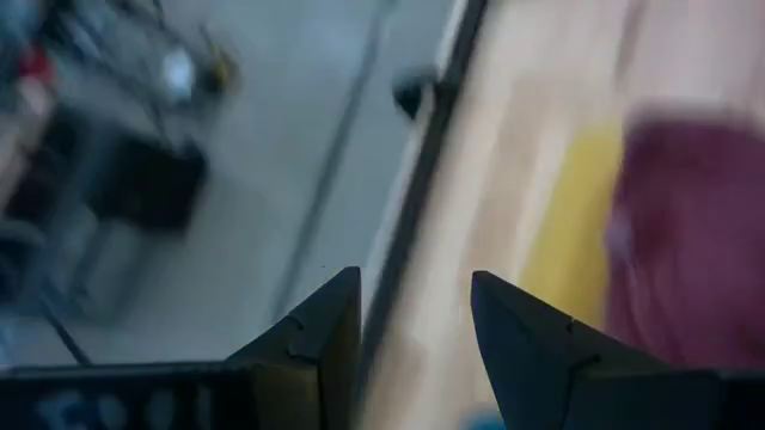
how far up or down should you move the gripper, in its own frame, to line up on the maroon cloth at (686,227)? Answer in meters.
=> 0.03 meters down
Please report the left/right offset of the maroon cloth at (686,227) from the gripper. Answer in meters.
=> 0.18 meters right
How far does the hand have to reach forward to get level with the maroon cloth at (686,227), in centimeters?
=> about 13 centimeters
